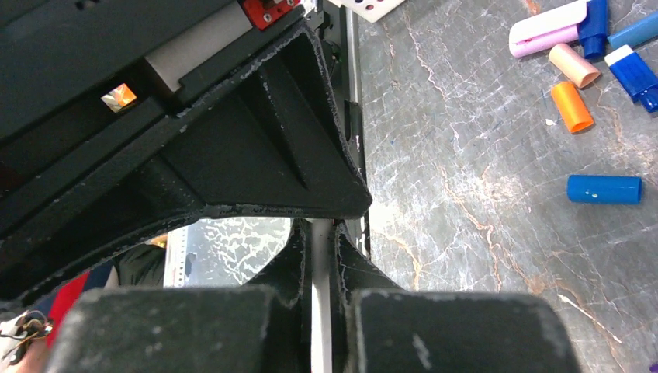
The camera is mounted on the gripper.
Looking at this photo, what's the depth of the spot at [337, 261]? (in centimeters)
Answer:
approx. 9.3 centimetres
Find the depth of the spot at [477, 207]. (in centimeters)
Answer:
approx. 24.5 centimetres
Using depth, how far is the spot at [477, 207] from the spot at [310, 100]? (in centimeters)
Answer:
approx. 17.8 centimetres
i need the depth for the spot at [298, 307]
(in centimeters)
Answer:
approx. 4.4 centimetres
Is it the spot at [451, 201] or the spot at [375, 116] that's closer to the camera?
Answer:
the spot at [451, 201]
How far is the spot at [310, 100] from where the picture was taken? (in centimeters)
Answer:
approx. 11.8 centimetres
